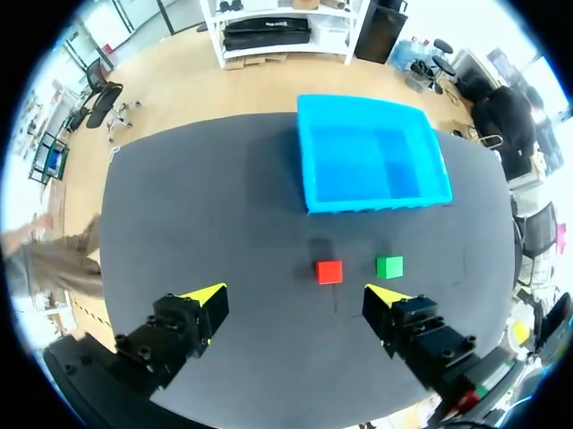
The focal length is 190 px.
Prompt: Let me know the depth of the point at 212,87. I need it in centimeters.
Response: Close to 113.0 centimeters.

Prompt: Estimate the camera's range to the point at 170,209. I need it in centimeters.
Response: The point at 170,209 sits about 26.3 centimeters away.

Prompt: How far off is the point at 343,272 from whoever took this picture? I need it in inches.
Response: Maybe 10.2 inches.

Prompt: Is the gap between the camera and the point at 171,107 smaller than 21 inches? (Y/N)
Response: N

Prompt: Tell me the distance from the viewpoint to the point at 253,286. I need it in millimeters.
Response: It's roughly 252 millimeters from the lens.

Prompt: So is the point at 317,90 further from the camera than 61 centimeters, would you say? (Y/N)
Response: Y

